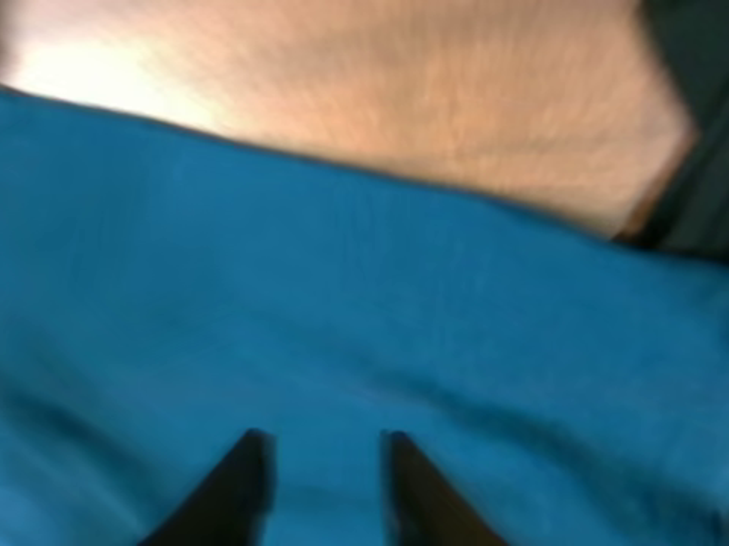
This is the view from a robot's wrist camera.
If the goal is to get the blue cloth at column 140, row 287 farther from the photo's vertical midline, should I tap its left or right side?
right
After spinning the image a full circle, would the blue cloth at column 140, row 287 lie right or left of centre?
left
